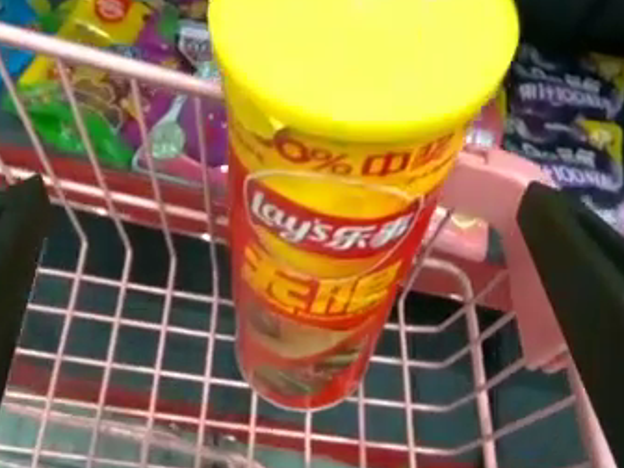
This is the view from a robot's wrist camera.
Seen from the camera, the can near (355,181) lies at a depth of 13.7 centimetres.
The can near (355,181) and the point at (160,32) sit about 43.2 centimetres from each other.
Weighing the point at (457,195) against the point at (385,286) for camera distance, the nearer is the point at (385,286).
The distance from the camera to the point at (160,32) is 51.1 centimetres.
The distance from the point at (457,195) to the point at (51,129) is 32.9 centimetres.
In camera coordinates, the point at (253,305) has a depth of 21.0 centimetres.
